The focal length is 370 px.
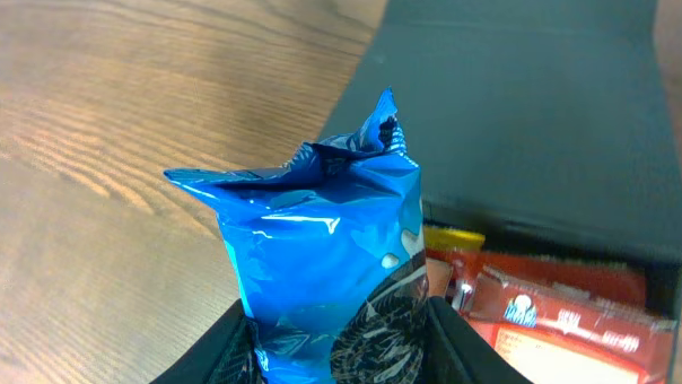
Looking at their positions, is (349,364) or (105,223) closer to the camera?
(349,364)

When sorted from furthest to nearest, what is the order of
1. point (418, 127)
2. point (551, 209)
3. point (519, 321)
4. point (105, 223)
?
point (105, 223), point (418, 127), point (551, 209), point (519, 321)

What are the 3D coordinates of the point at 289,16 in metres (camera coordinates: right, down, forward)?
(-0.050, -0.170, 0.354)

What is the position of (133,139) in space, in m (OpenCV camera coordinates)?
(-0.214, -0.054, 0.372)

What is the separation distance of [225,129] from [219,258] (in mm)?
120

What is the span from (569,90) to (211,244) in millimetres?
303

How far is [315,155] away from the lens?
7.3 centimetres

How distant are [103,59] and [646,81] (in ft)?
1.669

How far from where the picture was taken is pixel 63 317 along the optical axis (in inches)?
13.76

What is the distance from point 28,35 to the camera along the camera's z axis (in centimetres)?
45.5

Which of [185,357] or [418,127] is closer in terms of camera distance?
[185,357]

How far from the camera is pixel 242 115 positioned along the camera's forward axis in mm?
343

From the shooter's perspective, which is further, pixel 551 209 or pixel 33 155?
pixel 33 155

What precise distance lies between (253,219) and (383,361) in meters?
0.039

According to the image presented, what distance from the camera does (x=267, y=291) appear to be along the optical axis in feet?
0.233

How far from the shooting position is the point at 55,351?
344 millimetres

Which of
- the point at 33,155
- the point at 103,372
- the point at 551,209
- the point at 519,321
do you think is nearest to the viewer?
the point at 519,321

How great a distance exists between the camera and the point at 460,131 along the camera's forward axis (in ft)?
0.780

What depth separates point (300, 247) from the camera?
6.7cm

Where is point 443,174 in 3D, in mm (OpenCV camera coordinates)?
(60, -10, 217)

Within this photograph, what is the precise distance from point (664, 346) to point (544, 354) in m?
0.045

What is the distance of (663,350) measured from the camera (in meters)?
0.152

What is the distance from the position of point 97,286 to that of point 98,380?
8.4cm
